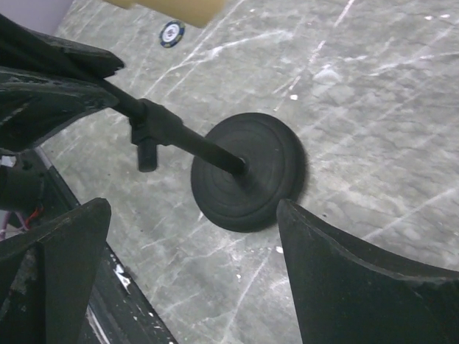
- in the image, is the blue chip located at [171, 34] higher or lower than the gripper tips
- In the image, the blue chip located at [171, 34] appears higher than the gripper tips.
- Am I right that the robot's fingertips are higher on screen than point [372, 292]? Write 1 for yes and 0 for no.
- 1.
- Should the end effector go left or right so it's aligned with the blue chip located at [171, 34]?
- Left, no doubt.
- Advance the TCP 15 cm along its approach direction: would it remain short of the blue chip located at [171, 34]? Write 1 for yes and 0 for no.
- 1
